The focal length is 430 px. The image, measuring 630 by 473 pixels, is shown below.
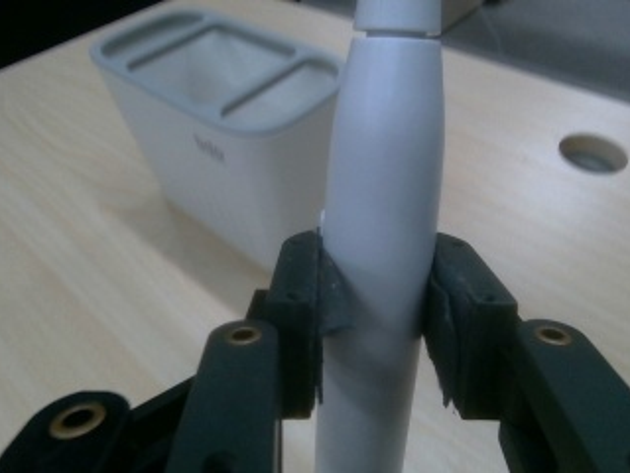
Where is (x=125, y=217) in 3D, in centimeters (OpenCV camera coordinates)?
(-13.8, -1.4, 31.7)

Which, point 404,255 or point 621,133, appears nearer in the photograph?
point 404,255

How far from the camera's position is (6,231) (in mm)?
318

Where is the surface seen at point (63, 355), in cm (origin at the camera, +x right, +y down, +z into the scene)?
(-14.3, 6.8, 24.9)

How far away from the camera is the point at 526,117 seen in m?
0.360

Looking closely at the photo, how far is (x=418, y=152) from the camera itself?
0.080 metres

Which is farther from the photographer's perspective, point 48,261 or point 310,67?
point 48,261

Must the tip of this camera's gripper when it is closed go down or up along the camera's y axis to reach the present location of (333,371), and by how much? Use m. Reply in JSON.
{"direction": "down", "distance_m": 0.023}

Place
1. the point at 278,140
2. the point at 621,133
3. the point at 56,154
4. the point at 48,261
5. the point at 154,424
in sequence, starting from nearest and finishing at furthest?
the point at 154,424 → the point at 278,140 → the point at 48,261 → the point at 621,133 → the point at 56,154

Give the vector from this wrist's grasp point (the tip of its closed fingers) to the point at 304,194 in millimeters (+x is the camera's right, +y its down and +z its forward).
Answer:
(-19, -28, 111)

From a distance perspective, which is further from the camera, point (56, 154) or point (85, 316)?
point (56, 154)

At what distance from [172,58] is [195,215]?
0.101 m

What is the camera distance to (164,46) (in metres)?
0.248

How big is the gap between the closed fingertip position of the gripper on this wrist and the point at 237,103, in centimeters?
12.6

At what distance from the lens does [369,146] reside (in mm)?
80

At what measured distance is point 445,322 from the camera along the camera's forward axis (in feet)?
0.262

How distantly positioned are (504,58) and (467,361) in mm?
1948

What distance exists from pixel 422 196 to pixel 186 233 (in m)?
0.245

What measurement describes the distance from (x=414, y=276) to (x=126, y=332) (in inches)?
8.59

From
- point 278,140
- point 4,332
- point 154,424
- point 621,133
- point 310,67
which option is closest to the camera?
point 154,424

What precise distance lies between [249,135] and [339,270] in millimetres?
111

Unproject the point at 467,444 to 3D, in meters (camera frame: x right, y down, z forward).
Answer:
(0.073, 0.099, 0.201)

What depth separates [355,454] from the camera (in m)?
0.098

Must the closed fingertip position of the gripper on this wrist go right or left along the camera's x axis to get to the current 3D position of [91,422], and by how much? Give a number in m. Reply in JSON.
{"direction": "left", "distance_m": 0.043}

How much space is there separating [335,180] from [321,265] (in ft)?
0.058

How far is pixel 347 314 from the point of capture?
0.083 metres

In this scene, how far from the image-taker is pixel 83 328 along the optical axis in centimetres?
26.0
